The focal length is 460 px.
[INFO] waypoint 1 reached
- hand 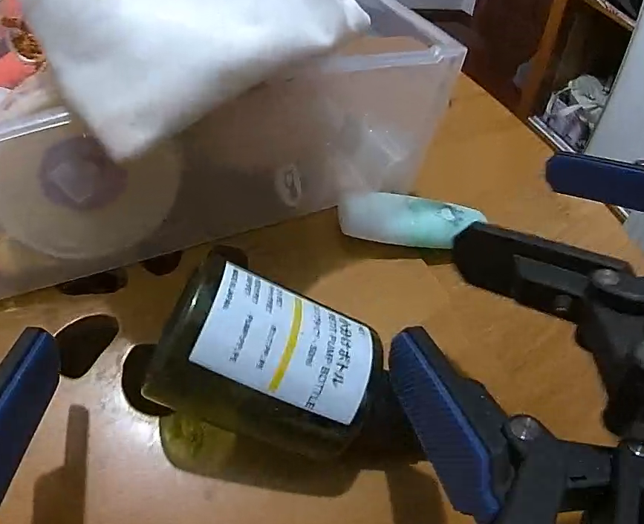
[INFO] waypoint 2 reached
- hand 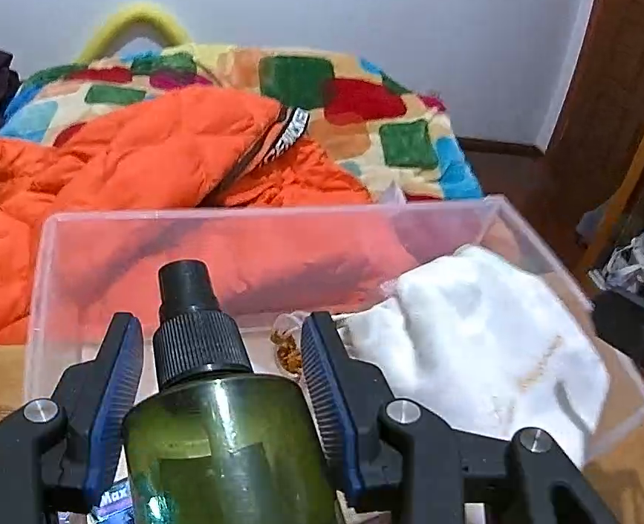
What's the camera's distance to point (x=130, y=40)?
1403 millimetres.
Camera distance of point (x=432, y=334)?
About 138 millimetres from the camera.
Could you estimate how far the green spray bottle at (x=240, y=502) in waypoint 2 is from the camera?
About 80 millimetres.
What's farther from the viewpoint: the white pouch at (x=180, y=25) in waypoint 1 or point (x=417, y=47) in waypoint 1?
Point (x=417, y=47) in waypoint 1 sits farther back.
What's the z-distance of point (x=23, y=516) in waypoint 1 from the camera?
I'd estimate 98 millimetres.
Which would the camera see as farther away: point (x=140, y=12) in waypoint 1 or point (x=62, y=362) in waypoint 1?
Point (x=62, y=362) in waypoint 1, I'd say.
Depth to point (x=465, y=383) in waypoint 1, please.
Estimated at 93 millimetres.
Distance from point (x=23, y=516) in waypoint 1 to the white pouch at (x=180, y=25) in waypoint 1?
About 144 millimetres, straight-line.
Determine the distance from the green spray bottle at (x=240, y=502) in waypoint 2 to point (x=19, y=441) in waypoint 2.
About 43 millimetres apart.
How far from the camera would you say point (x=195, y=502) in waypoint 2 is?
Around 80 millimetres.
